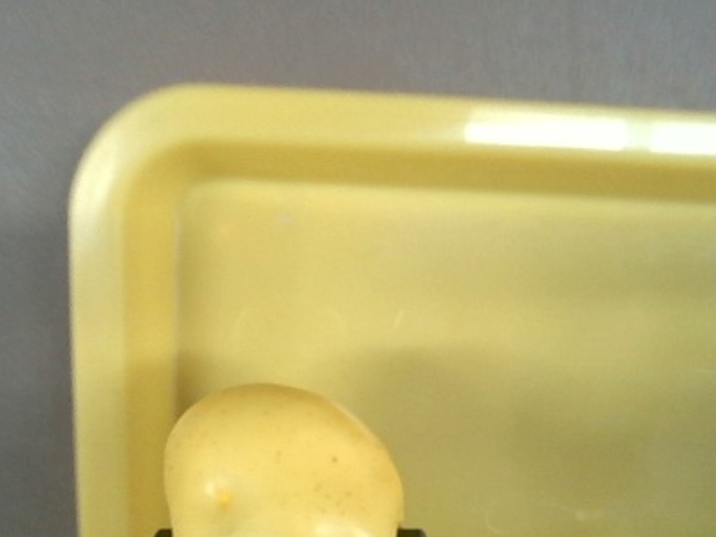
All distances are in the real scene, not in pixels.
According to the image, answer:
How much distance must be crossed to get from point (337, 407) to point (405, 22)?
0.13 m

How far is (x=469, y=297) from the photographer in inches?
9.00

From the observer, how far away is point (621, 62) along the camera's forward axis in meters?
0.22

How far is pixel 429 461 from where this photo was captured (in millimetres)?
233

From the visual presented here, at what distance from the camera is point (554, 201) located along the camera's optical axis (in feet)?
0.74

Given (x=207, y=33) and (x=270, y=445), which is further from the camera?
(x=207, y=33)

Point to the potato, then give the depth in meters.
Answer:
[282,516], 0.129 meters

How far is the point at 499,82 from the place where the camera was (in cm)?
22.3

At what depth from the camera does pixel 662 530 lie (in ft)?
0.79

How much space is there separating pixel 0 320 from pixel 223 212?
0.08 metres

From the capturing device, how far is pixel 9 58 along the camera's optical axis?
0.21 meters

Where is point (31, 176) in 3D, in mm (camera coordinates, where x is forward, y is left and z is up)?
(217, 102, 29)

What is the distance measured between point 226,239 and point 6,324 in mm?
77

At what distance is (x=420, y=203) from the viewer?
0.23 metres

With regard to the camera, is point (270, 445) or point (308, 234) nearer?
point (270, 445)

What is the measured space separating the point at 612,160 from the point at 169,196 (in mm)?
133

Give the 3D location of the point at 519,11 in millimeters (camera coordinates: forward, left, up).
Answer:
(221, -49, 77)
